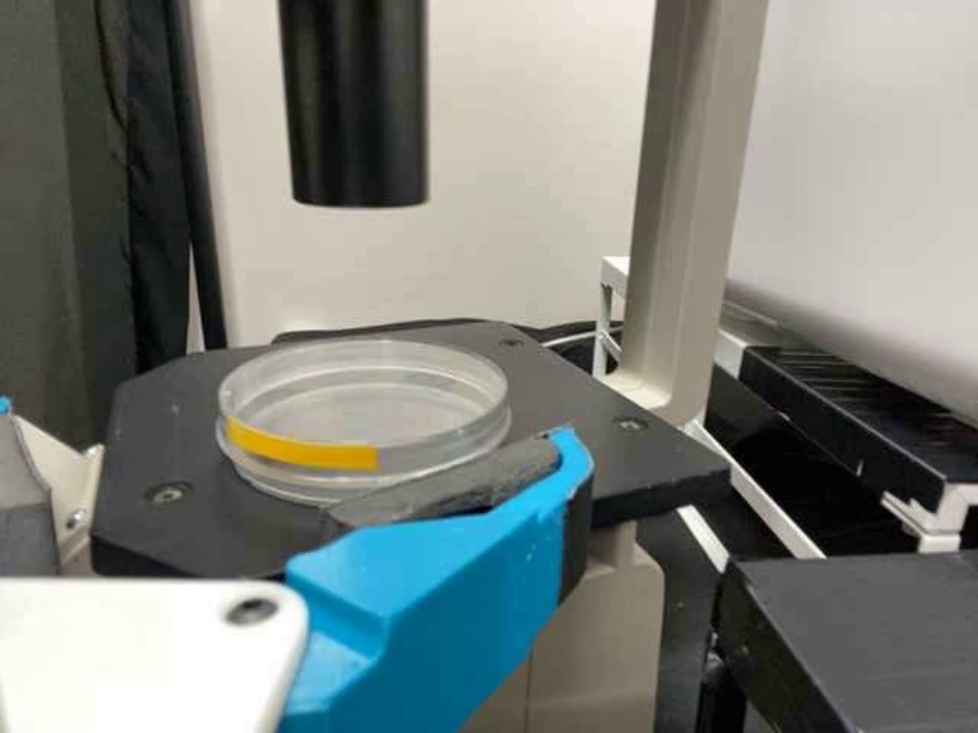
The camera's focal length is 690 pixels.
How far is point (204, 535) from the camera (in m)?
0.175
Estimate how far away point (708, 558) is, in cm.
48.5
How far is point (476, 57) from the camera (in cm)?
90.7
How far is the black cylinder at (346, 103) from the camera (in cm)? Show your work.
Actual span: about 4.2 cm
Opposite edges: (286, 103), (427, 103)
Span in pixels = 427 - 286 = 141 px
Depth = focal length * actual span / span in pixels = 690 * 4.2 / 141 = 20.6 cm
